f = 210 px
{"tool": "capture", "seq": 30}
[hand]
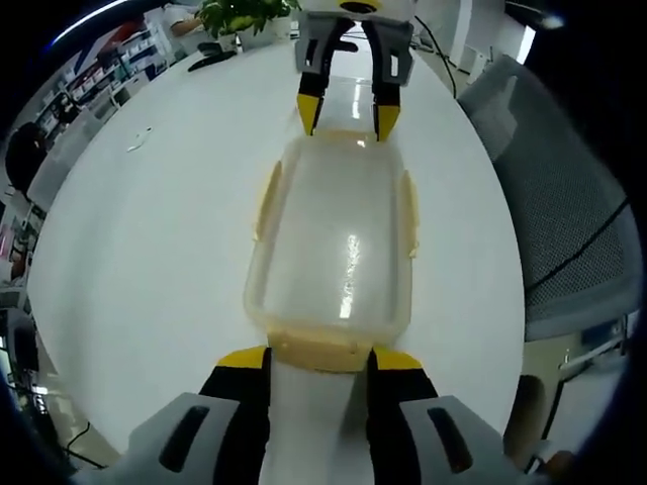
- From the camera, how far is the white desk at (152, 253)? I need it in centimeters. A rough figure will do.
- ~16 cm
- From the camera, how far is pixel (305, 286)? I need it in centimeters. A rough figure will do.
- ~14 cm
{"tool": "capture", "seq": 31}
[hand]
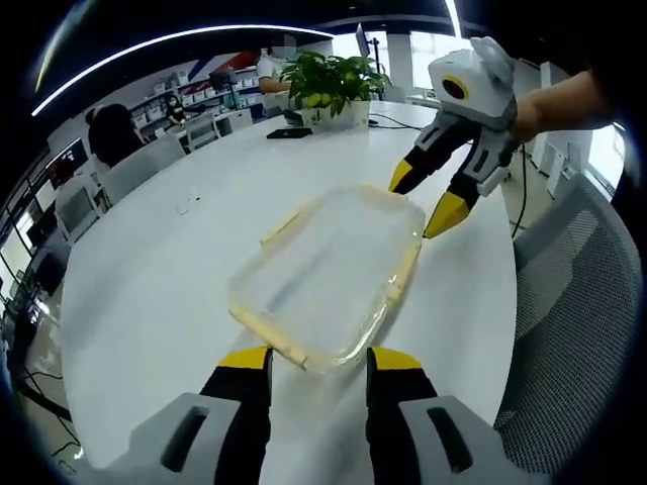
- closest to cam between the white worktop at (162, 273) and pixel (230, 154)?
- The white worktop at (162, 273)
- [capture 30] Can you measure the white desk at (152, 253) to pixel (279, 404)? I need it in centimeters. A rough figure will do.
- ~18 cm
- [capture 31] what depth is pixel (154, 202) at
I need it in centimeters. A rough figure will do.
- ~47 cm
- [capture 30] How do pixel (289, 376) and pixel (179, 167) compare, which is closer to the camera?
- Pixel (289, 376)
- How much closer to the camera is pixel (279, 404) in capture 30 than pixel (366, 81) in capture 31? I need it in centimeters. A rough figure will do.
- 44 cm
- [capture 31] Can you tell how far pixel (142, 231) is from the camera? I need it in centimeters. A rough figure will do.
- ~36 cm
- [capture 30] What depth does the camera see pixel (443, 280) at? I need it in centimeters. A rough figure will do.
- ~15 cm
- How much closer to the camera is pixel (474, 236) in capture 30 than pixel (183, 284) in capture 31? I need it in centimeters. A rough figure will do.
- 8 cm
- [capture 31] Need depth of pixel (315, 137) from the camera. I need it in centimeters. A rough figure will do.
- ~64 cm
